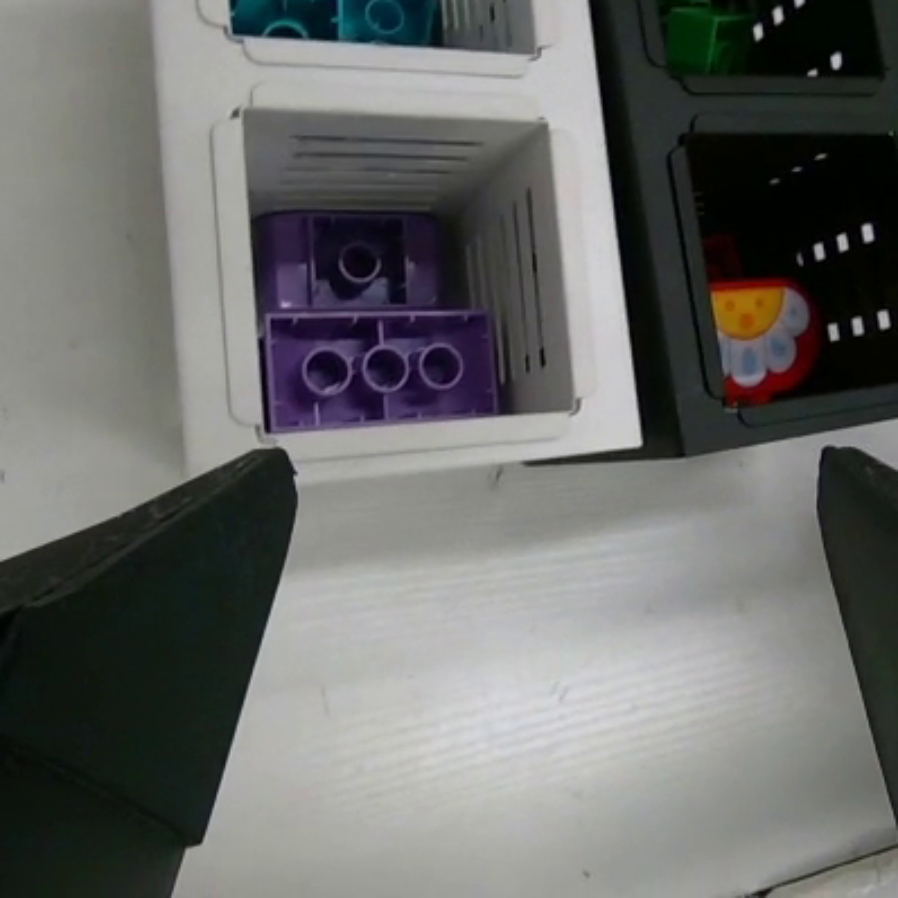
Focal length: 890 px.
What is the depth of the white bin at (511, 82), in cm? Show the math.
Physical span ≈ 10.4 cm
Opposite edges: (164, 155), (597, 116)
Span in pixels = sqrt((597 - 164)^2 + (155 - 116)^2) = 435 px
Depth = focal length * physical span / span in pixels = 890 * 10.4 / 435 = 21.3 cm
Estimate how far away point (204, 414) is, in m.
0.186
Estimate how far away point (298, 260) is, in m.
0.278
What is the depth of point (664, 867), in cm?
34.7
